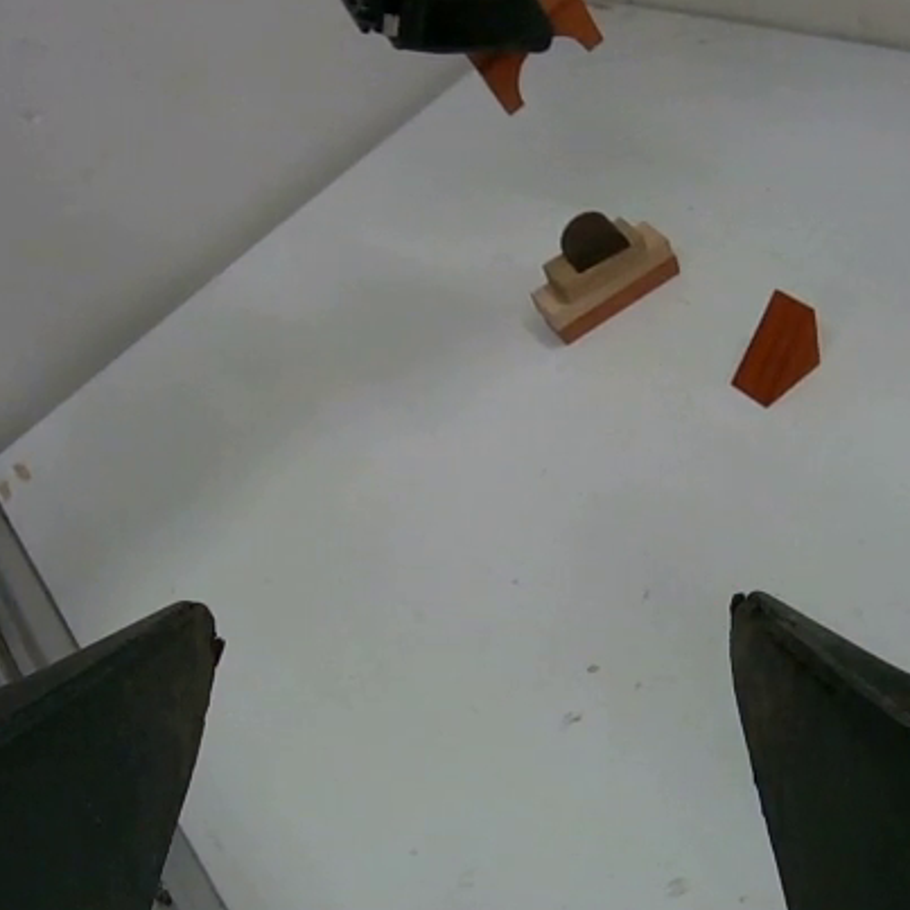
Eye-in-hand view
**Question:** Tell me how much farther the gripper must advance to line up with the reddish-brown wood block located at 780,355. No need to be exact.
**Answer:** 29 centimetres

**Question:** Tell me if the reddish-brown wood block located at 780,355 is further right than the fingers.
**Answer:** yes

